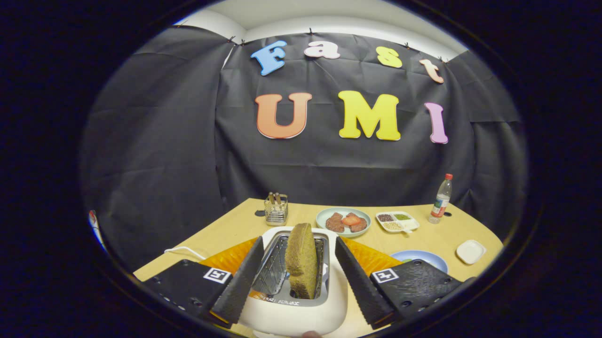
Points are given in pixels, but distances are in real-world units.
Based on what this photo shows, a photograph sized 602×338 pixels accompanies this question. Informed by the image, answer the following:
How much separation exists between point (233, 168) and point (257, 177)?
0.158 meters

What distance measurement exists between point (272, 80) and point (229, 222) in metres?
0.893

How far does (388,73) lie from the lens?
0.642 meters

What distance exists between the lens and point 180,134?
509mm

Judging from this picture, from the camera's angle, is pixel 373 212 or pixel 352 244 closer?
pixel 352 244

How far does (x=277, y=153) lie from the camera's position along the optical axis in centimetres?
79.1

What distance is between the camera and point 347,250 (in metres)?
0.107

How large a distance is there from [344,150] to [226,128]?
65.7 centimetres

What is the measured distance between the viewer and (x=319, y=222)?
505mm

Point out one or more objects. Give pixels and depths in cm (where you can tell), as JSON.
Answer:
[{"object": "white toaster", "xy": [294, 310]}, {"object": "bread slice", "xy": [301, 265], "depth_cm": 9.9}]

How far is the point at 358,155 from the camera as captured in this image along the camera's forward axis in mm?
763

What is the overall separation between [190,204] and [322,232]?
712mm

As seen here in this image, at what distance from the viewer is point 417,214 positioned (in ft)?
1.707

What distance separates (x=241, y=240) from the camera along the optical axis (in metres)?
0.386

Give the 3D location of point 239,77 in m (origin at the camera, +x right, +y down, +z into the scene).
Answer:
(-0.415, -0.676, 0.694)

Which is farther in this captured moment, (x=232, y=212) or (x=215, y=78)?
(x=215, y=78)

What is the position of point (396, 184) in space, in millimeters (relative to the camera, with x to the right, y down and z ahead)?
(522, 85, 759)

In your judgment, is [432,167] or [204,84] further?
[432,167]
